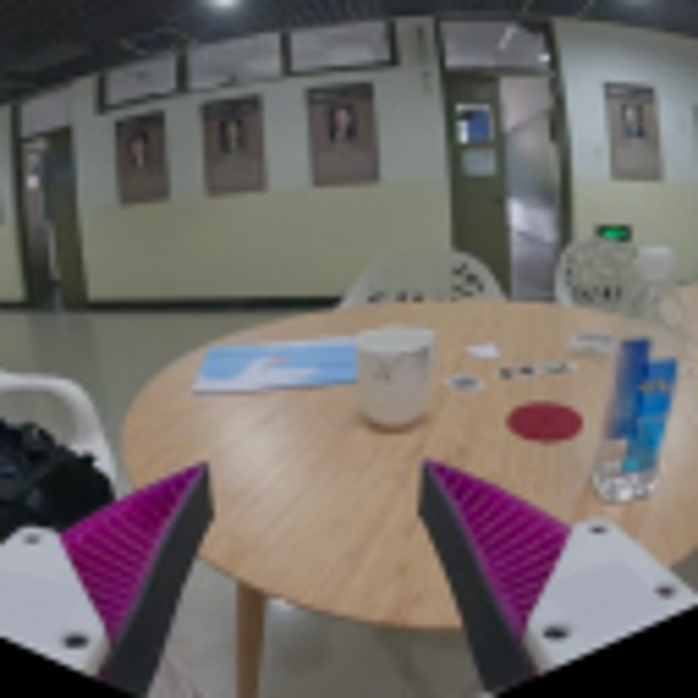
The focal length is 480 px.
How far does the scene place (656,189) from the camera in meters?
3.905

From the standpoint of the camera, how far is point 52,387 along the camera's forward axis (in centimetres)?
97.7

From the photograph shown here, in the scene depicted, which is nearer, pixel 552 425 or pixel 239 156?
pixel 552 425

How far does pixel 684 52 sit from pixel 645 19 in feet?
2.258

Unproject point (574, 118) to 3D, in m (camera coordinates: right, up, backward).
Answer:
(2.187, 2.092, -3.806)

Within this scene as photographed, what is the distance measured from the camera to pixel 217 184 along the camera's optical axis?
13.862 feet

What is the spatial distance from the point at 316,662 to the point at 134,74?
496.4cm

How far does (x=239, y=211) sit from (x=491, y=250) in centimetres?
242.0

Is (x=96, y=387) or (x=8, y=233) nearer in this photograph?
(x=96, y=387)

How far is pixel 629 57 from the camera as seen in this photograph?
11.414ft

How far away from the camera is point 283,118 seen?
4.020 m

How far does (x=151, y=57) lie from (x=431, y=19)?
9.105 feet

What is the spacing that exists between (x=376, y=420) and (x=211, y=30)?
4249 mm

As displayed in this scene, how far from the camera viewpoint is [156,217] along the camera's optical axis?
4.337 meters

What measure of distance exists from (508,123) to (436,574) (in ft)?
14.866

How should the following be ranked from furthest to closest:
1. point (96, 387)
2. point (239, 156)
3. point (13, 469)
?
1. point (239, 156)
2. point (96, 387)
3. point (13, 469)

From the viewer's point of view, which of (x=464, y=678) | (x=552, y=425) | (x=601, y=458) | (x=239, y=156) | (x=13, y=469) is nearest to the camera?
(x=601, y=458)

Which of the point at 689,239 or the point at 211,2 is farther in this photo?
the point at 689,239

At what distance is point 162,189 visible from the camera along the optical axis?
167.20 inches

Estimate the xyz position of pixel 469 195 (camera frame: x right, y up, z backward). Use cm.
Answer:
(114.2, 139.6, -420.8)

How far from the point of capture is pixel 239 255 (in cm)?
443.1

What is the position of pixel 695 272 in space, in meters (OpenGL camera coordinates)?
(3.767, 0.678, -4.127)

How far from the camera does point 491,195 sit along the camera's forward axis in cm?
420.2
